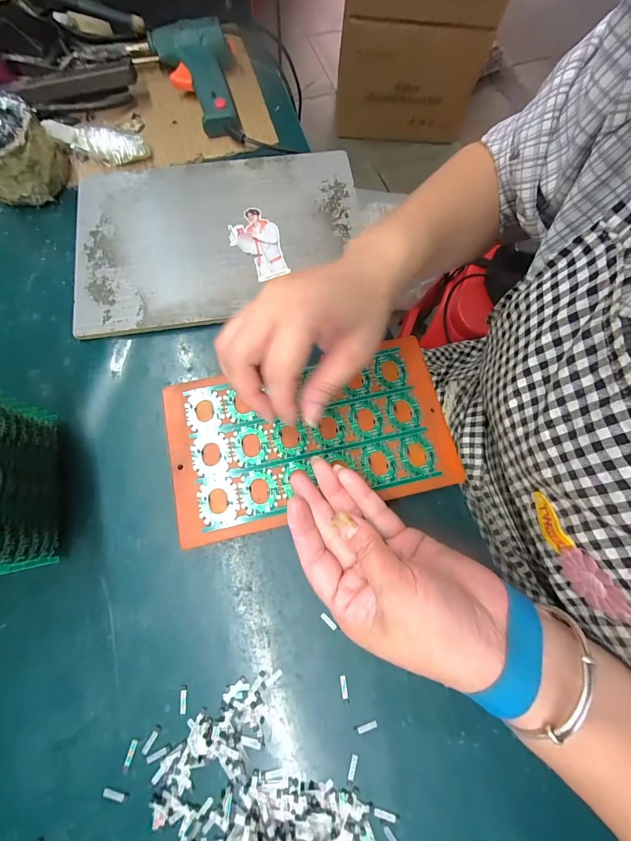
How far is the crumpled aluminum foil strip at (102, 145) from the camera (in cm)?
38.2
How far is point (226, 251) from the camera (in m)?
0.36
